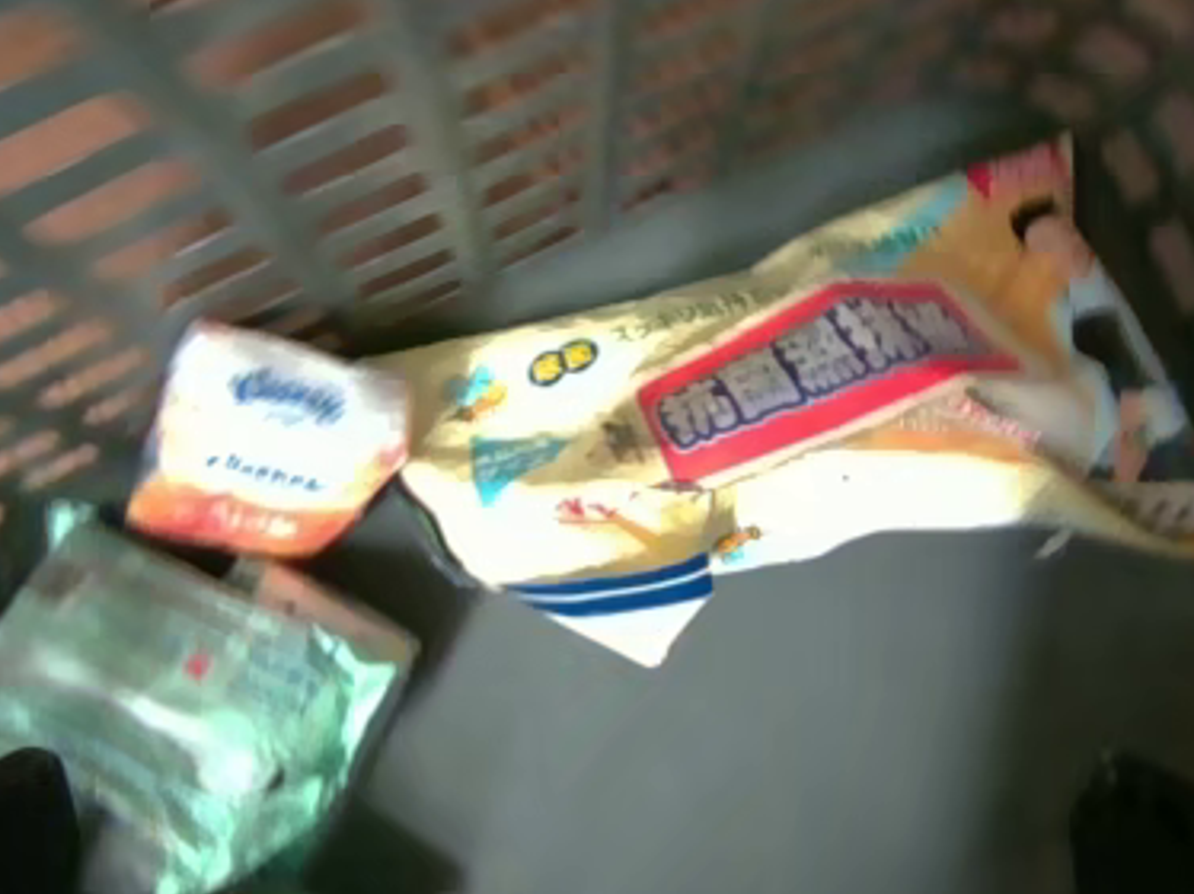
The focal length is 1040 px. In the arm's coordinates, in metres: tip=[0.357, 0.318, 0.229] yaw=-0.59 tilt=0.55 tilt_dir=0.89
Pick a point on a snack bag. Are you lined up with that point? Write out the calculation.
Snack bag: pixel (279, 442)
Spot straight below the gripper: (526, 623)
Error right in the image ≈ -0.056 m
Error up in the image ≈ 0.046 m
Image right, in the arm's axes = (cos(yaw), sin(yaw)) = (cos(-0.59), sin(-0.59)) = (0.831, -0.556)
Image up, in the arm's axes = (-sin(yaw), cos(yaw)) = (0.556, 0.831)
Move = error right · image right + error up · image up = -0.056 · (0.831, -0.556) + 0.046 · (0.556, 0.831) = (-0.021, 0.069) m
New position = tip + move = (0.357, 0.318) + (-0.021, 0.069) = (0.336, 0.387) m
Length of the move = √((-0.021)² + 0.069²) = 0.072 m
Lined up (within 0.02 m)? 0.072 ≥ 0.02, so no
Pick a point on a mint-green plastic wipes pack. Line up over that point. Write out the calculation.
Mint-green plastic wipes pack: pixel (199, 684)
Spot straight below the gripper: (526, 623)
Error right in the image ≈ -0.078 m
Error up in the image ≈ -0.010 m
Image right, in the arm's axes = (cos(yaw), sin(yaw)) = (cos(-0.59), sin(-0.59)) = (0.831, -0.556)
Image up, in the arm's axes = (-sin(yaw), cos(yaw)) = (0.556, 0.831)
Move = error right · image right + error up · image up = -0.078 · (0.831, -0.556) + (-0.010) · (0.556, 0.831) = (-0.070, 0.035) m
New position = tip + move = (0.357, 0.318) + (-0.070, 0.035) = (0.287, 0.353) m
Length of the move = √((-0.070)² + 0.035²) = 0.078 m
Already lined up (within 0.02 m)? 0.078 ≥ 0.02, so no
